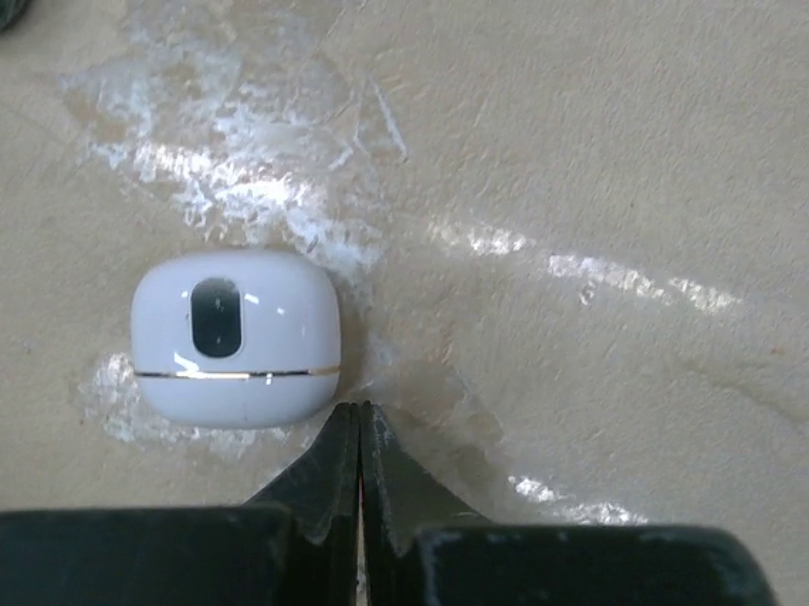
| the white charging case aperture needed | 5 cm. |
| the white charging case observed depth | 13 cm. |
